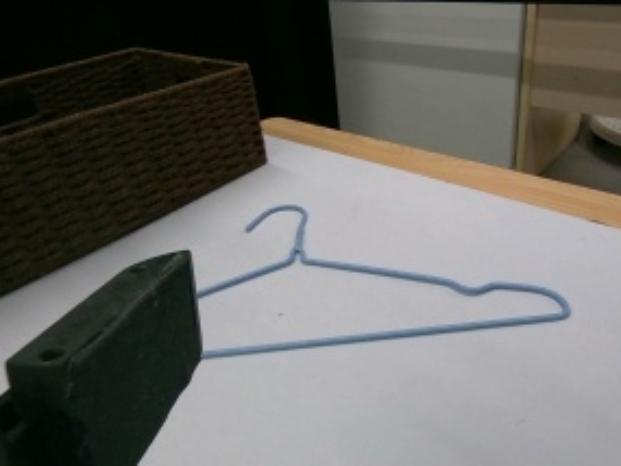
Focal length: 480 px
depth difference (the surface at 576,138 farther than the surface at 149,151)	1.35 m
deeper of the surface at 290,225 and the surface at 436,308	the surface at 290,225
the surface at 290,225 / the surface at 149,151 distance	0.16 m
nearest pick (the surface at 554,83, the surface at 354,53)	the surface at 554,83
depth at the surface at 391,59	1.66 m
